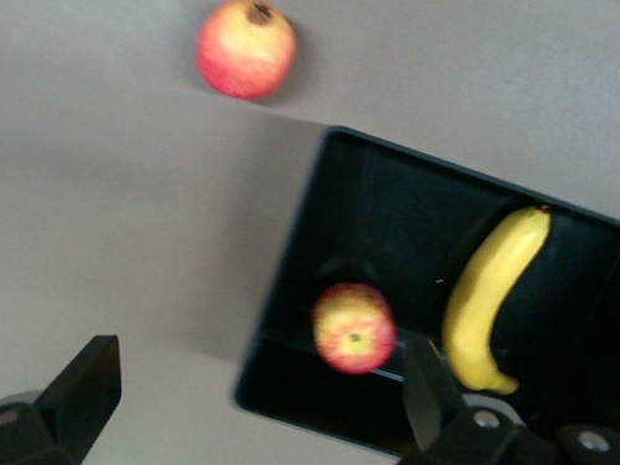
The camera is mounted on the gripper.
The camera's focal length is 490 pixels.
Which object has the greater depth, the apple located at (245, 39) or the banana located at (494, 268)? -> The banana.
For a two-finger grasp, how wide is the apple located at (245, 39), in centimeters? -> 7.2 cm.
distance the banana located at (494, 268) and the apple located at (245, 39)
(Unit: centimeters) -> 28.5 cm.
